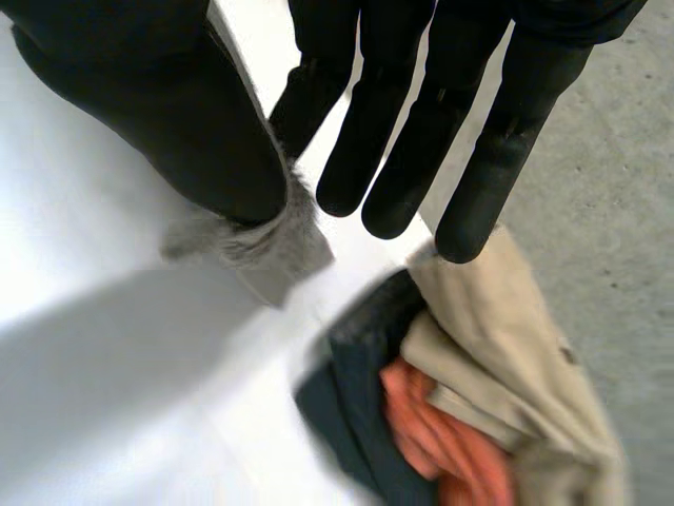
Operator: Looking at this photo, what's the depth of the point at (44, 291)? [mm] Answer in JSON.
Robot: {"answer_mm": 250}
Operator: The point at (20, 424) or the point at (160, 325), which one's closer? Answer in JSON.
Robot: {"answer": "point at (20, 424)"}
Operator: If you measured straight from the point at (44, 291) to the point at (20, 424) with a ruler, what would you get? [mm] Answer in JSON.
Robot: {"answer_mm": 75}
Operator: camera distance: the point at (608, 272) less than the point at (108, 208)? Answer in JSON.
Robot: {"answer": false}
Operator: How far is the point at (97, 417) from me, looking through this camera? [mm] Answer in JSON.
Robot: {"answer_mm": 241}
